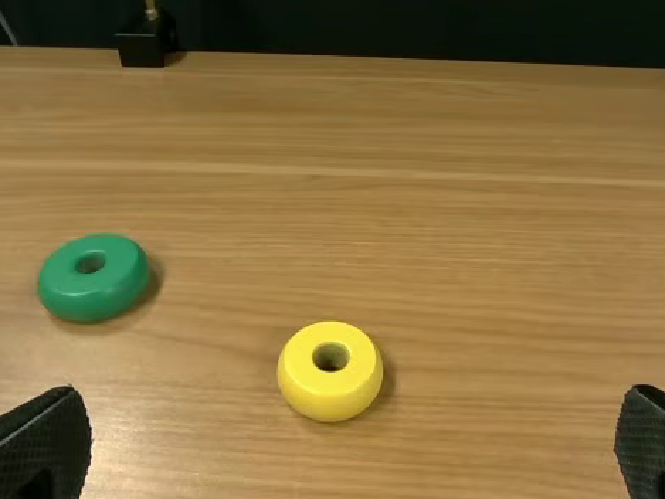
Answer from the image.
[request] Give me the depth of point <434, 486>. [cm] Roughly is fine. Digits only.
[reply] 23
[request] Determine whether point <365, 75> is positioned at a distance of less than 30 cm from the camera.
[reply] no
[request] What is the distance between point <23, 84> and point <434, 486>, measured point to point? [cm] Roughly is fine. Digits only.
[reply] 53
